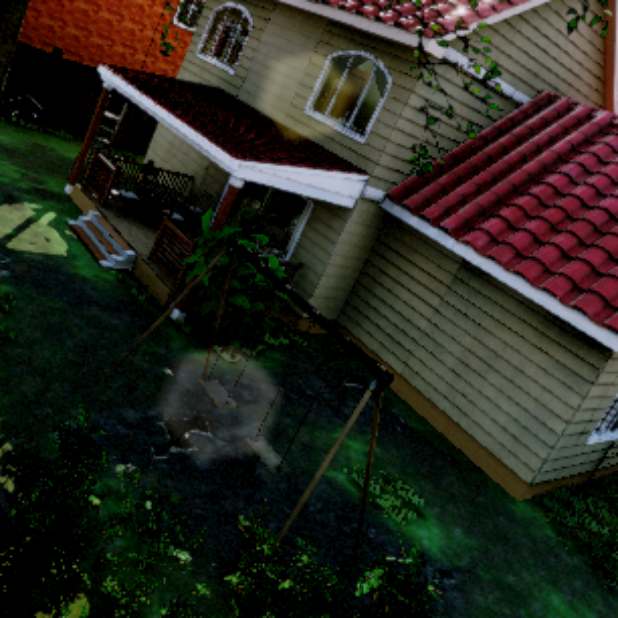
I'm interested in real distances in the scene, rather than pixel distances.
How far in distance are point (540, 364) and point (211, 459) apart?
231 inches

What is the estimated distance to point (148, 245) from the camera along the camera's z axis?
43.2 ft

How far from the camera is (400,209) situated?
500 inches

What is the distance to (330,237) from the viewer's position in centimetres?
1312

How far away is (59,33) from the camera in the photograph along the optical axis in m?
22.2

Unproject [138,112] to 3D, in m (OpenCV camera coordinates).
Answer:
(-5.68, -6.58, 20.52)

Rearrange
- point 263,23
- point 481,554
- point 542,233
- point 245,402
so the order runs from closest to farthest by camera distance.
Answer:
point 481,554 → point 245,402 → point 542,233 → point 263,23

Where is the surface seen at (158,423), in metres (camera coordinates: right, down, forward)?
(-2.00, 1.46, 8.67)

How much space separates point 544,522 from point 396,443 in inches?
101

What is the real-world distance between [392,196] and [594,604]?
7.26 metres

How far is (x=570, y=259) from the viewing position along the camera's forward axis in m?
11.1

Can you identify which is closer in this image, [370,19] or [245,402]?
[245,402]

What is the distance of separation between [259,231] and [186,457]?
474 centimetres

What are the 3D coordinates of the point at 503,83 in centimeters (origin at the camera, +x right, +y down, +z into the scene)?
(408, -478, 1338)

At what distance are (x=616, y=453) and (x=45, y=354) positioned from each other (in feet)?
34.1

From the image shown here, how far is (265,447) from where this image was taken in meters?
7.99

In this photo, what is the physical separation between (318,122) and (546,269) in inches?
221

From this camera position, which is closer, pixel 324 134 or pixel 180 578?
pixel 180 578

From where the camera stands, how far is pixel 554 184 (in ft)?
40.0

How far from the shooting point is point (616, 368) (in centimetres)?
1096

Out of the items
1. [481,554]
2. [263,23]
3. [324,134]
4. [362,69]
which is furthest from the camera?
[362,69]

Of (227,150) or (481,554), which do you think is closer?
(481,554)

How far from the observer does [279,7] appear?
48.0 ft
